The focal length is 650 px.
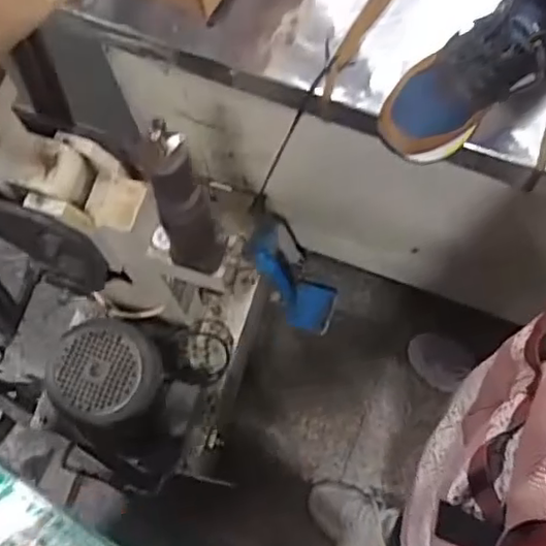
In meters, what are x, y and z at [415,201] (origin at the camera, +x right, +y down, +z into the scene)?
(0.250, -0.124, 1.141)

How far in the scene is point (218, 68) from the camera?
861 mm

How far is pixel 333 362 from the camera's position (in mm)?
1478

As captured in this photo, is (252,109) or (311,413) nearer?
(252,109)

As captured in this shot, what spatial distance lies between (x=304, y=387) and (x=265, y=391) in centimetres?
9.1

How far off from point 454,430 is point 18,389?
1.04 meters

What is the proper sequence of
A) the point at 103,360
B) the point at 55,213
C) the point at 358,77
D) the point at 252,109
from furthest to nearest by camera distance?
the point at 252,109
the point at 103,360
the point at 358,77
the point at 55,213

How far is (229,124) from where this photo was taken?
1143 mm

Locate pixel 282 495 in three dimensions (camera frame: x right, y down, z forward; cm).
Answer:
(2.0, 48.7, 139.7)

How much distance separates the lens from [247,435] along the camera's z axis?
4.669ft

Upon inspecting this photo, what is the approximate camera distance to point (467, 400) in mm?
760

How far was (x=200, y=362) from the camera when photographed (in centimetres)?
122.1

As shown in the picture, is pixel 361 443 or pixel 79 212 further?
pixel 361 443

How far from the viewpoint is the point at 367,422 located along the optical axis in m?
1.43

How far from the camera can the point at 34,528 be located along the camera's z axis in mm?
685

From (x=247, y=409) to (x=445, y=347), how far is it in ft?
1.48

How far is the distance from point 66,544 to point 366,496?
2.570ft

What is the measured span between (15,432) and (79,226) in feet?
2.89

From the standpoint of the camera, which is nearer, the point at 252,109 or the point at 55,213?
the point at 55,213

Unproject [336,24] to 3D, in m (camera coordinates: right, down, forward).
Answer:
(0.087, -0.335, 0.896)

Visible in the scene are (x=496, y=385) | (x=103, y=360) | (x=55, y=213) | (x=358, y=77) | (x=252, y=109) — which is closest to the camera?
(x=496, y=385)

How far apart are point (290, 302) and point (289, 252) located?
0.12m

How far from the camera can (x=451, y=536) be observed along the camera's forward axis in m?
0.53
